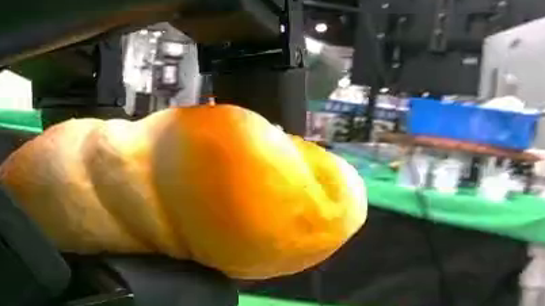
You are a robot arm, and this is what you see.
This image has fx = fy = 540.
Which way should a virtual pan shift the view, right or left, so that the blue crate at (458,121) drifts toward the centre?
A) right B) left
Answer:
A)
Would tapping the blue crate at (458,121) from the right move it closer to the middle of the image?
A) yes B) no
Answer:
A)
